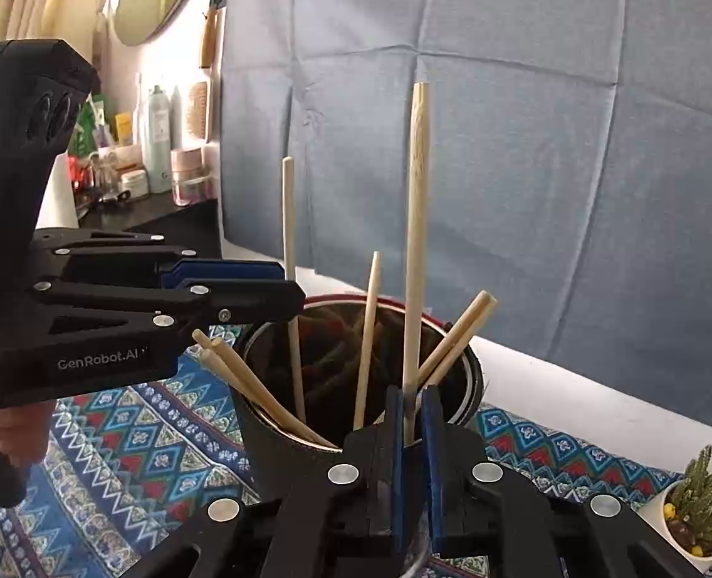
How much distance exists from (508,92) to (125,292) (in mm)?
357

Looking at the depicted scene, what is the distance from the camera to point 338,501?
7.0 cm

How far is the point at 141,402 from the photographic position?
0.329 m

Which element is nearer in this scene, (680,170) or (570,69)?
(680,170)

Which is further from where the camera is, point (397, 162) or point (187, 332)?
point (397, 162)

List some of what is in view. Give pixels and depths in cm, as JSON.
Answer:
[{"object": "white pot", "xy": [702, 513], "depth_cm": 13.1}]

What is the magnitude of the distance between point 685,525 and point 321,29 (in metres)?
0.617

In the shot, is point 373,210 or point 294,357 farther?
point 373,210

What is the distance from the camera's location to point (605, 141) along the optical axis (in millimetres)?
277

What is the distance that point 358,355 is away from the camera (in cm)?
21.2

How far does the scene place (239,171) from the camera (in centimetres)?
60.6

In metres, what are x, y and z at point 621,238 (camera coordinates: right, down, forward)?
(0.247, -0.051, 0.298)

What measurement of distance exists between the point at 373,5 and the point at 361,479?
18.59 inches

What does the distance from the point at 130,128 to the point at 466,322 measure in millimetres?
902

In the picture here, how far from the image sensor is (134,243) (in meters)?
0.156

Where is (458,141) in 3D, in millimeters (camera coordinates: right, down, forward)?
(103, -154, 369)

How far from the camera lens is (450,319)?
459 millimetres

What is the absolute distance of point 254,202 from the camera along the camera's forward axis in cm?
60.8
